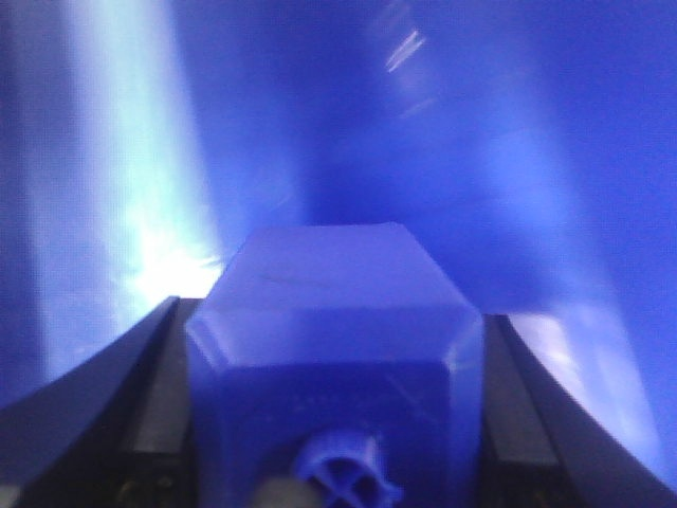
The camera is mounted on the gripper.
Pixel (476, 135) is more remote from the camera than pixel (670, 374) by 48 mm.
From the lens, pixel (266, 49) is about 291 mm away.
Compared with pixel (296, 441), pixel (343, 57) is farther from the lens by 214 mm.
The camera depth at pixel (546, 29) is 268 mm.
